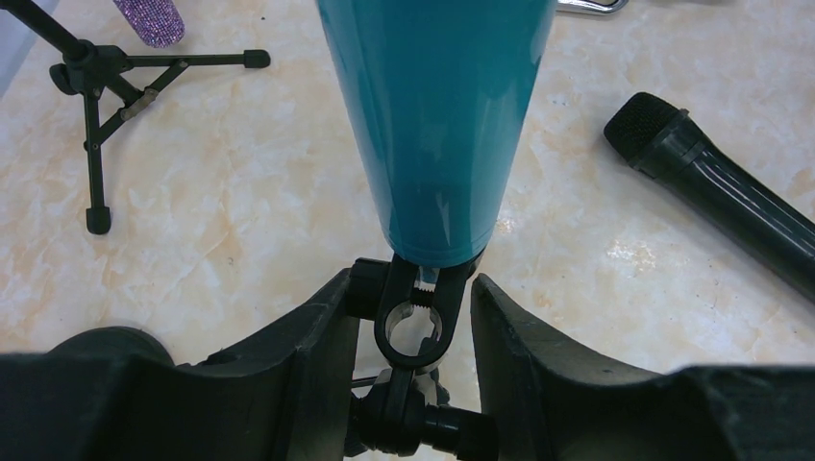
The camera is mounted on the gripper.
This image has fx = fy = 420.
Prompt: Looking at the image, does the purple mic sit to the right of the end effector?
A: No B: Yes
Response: A: No

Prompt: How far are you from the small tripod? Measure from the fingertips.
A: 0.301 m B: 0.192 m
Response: A: 0.301 m

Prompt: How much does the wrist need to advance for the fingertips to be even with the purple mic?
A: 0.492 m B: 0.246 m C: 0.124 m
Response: B: 0.246 m

